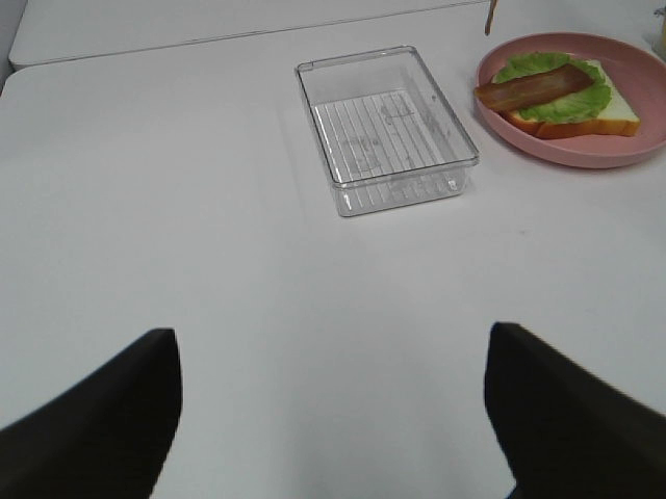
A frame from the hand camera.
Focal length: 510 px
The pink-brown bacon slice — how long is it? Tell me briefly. Looks like 0.117 metres.
